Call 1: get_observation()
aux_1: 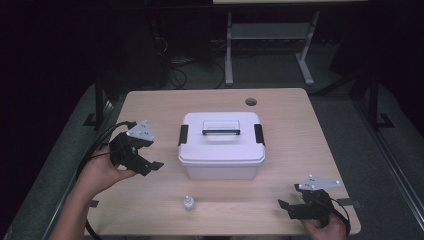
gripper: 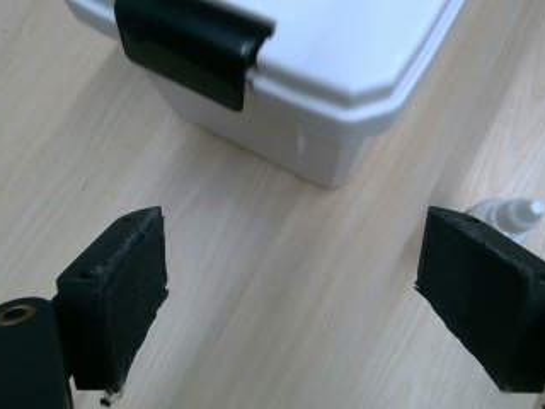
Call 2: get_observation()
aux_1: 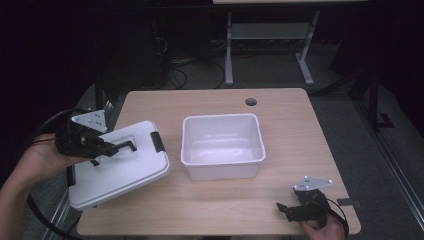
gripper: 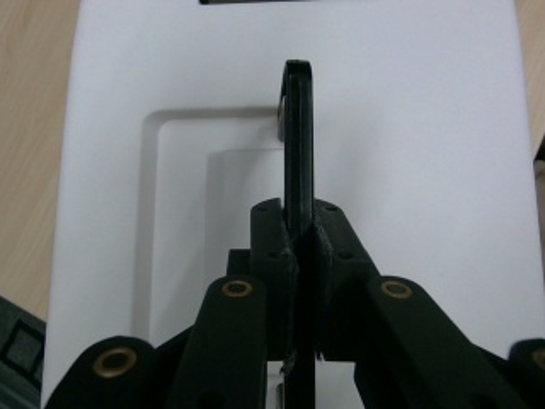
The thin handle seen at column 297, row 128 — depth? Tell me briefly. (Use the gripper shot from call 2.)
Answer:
Maybe 0.09 m.
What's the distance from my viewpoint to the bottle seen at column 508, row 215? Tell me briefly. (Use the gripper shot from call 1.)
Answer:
I'd estimate 0.19 m.
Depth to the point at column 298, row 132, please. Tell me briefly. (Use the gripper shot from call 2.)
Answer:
It's 0.09 m away.
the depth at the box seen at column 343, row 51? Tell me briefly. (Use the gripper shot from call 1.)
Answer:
0.14 m, roughly.
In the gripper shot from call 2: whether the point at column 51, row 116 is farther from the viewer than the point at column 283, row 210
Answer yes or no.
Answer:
yes
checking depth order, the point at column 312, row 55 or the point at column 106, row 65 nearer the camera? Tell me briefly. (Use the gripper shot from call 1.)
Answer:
The point at column 312, row 55 is closer to the camera.
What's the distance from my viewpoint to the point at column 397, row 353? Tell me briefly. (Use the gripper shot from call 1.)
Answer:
It's 0.24 m away.
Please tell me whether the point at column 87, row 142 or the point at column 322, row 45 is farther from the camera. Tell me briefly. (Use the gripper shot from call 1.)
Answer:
The point at column 87, row 142 sits farther back.
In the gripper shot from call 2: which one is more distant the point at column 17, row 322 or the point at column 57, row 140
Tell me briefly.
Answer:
It's the point at column 17, row 322.
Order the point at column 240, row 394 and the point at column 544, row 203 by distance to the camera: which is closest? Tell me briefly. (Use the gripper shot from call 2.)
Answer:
The nearer one is the point at column 240, row 394.
